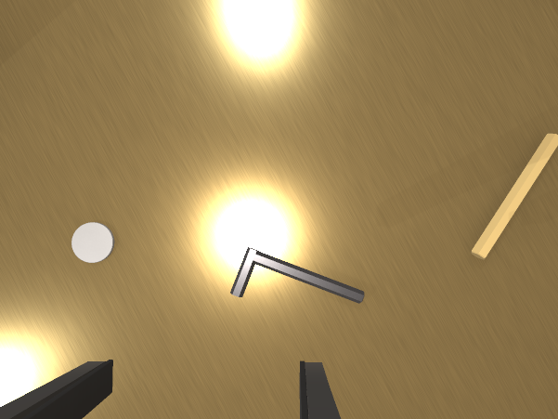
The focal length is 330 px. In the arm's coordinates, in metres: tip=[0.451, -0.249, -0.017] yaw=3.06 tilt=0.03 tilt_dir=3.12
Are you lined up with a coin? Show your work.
Coin: at (93, 242)
Where the gripper would land: (240, 315)
Gap right in the picture ≈ -0.080 m
Gap up in the picture ≈ 0.040 m
Picture right, in the arm's axes = (cos(yaw), sin(yaw)) = (cos(3.06), sin(3.06)) = (-0.997, 0.082)
Picture up, in the arm's axes = (-sin(yaw), cos(yaw)) = (-0.082, -0.997)
Move = gap right × picture right + gap up × picture up = -0.080 × (-0.997, 0.082) + 0.040 × (-0.082, -0.997) = (0.076, -0.046) m
Target = tip + move = (0.451, -0.249) + (0.076, -0.046) = (0.527, -0.295) m
Distance to move = √(0.076² + (-0.046)²) = 0.089 m
Lined up (within 0.02 m)? 0.089 ≥ 0.02, so no
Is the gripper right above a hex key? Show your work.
Hex key: at (291, 272)
Where the gripper would land: (240, 315)
Gap right in the picture ≈ 0.028 m
Gap up in the picture ≈ 0.024 m
Picture right, in the arm's axes = (cos(yaw), sin(yaw)) = (cos(3.06), sin(3.06)) = (-0.997, 0.082)
Picture up, in the arm's axes = (-sin(yaw), cos(yaw)) = (-0.082, -0.997)
Move = gap right × picture right + gap up × picture up = 0.028 × (-0.997, 0.082) + 0.024 × (-0.082, -0.997) = (-0.030, -0.022) m
Target = tip + move = (0.451, -0.249) + (-0.030, -0.022) = (0.421, -0.271) m
Distance to move = √((-0.030)² + (-0.022)²) = 0.037 m
Lined up (within 0.02 m)? 0.037 ≥ 0.02, so no
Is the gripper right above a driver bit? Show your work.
Driver bit: at (515, 196)
Where the gripper would land: (240, 315)
Gap right in the picture ≈ 0.155 m
Gap up in the picture ≈ 0.068 m
Picture right, in the arm's axes = (cos(yaw), sin(yaw)) = (cos(3.06), sin(3.06)) = (-0.997, 0.082)
Picture up, in the arm's axes = (-sin(yaw), cos(yaw)) = (-0.082, -0.997)
Move = gap right × picture right + gap up × picture up = 0.155 × (-0.997, 0.082) + 0.068 × (-0.082, -0.997) = (-0.160, -0.055) m
Target = tip + move = (0.451, -0.249) + (-0.160, -0.055) = (0.291, -0.304) m
Distance to move = √((-0.160)² + (-0.055)²) = 0.169 m
Lined up (within 0.02 m)? 0.169 ≥ 0.02, so no
